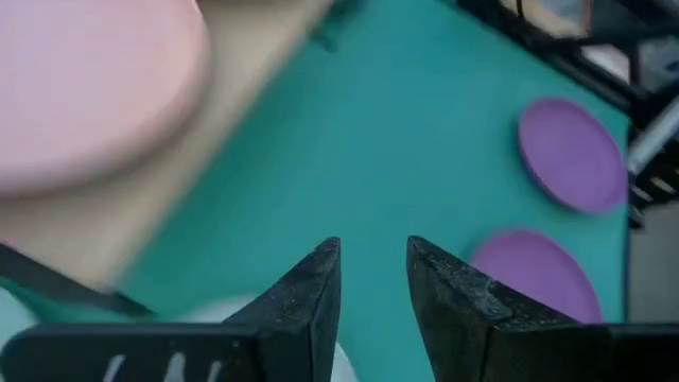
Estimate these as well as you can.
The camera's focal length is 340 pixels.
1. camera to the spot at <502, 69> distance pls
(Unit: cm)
Approx. 55.3 cm
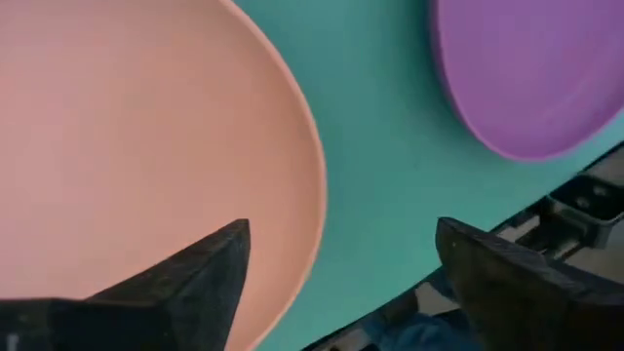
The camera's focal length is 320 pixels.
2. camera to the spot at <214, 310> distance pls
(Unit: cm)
Approx. 7.7 cm
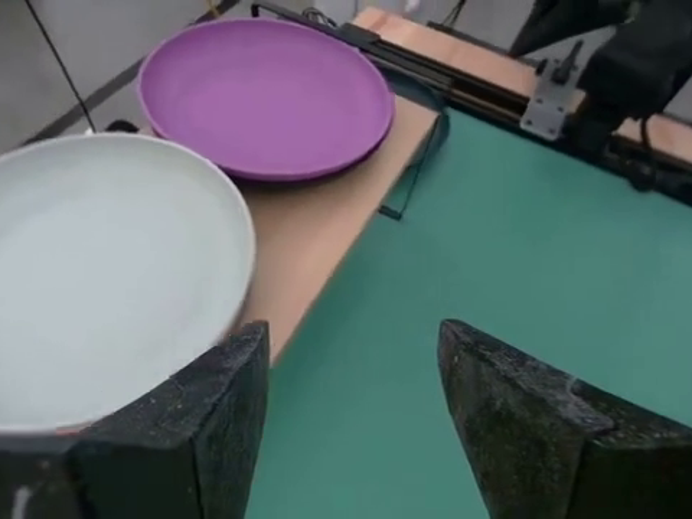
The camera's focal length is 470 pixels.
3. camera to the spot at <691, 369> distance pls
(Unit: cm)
Approx. 47.6 cm
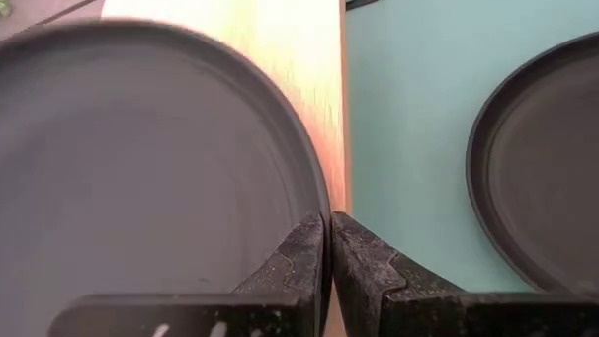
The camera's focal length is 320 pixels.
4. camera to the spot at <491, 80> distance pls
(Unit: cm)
Approx. 25.0 cm
